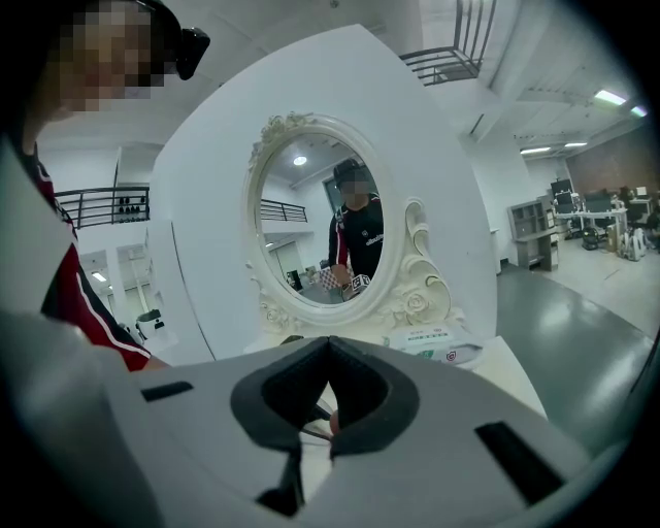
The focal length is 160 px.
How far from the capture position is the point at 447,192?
30.4 centimetres

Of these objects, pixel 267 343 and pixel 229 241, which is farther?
pixel 229 241

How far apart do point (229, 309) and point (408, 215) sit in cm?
93.8

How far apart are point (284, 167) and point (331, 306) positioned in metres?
0.51

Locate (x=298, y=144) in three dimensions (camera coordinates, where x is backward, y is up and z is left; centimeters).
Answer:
(-43.5, 38.7, 10.4)

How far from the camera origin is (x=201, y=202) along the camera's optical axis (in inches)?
28.77

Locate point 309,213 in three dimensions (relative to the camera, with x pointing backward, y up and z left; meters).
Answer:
(-0.497, 0.160, 0.067)

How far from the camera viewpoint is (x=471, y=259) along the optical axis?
1.009ft

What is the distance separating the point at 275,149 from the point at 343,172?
0.27 metres

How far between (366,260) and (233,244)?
22.42 inches

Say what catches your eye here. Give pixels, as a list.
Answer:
- oval mirror (316, 223)

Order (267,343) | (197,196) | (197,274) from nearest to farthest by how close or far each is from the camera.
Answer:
(267,343)
(197,196)
(197,274)

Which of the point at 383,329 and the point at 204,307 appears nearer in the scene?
the point at 383,329

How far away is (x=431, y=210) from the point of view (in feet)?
1.07

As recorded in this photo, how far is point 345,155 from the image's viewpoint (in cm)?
38.4

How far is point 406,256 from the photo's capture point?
1.113ft

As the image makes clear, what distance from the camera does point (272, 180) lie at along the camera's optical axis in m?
0.52

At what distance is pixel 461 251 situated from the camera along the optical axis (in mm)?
315
